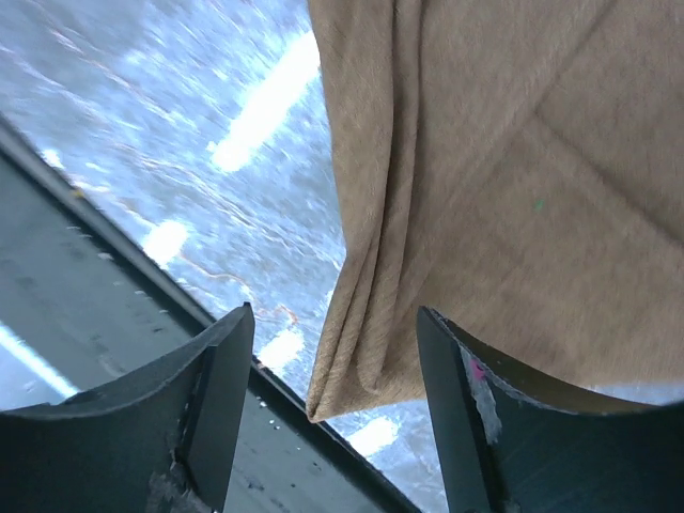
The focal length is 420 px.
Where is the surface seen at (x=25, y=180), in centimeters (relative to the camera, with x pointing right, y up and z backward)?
(-18.8, 4.6, -24.6)

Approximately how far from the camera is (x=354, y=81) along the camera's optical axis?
0.593ft

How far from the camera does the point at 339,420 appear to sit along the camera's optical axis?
25.9cm

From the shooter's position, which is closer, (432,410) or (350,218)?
(432,410)

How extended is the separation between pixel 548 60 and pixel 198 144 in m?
0.163

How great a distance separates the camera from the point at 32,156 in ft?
0.784

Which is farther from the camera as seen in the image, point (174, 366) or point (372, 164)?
point (372, 164)

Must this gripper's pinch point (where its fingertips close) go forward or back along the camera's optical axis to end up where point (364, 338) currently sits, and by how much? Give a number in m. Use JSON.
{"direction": "forward", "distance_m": 0.054}

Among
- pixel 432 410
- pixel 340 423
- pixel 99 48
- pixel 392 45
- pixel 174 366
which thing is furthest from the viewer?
pixel 340 423

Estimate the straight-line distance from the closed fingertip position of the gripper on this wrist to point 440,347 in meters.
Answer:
0.045

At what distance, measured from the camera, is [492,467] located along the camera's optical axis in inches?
3.11

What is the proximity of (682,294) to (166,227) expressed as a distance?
0.259m

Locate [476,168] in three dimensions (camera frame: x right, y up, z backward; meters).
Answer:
(0.060, 0.040, -0.185)

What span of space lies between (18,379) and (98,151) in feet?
0.688

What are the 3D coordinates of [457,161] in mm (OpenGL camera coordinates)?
(52, 43, -186)

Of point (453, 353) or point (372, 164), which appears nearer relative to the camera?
point (453, 353)

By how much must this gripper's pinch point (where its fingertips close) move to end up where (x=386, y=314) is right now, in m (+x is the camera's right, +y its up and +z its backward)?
(0.024, -0.007, -0.052)

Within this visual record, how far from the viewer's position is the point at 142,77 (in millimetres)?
205

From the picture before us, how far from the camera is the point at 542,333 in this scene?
207 millimetres

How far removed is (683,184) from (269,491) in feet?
0.984

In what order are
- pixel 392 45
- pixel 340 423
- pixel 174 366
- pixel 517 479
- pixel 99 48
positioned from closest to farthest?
pixel 517 479 → pixel 174 366 → pixel 392 45 → pixel 99 48 → pixel 340 423

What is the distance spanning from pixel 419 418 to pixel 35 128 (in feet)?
0.898

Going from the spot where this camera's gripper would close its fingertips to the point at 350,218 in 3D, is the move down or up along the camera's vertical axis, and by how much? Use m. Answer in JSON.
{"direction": "up", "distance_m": 0.039}

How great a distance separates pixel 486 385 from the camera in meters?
0.082

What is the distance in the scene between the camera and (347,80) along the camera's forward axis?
18.2 cm

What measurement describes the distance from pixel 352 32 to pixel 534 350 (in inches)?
6.86

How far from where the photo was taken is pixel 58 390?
0.310 m
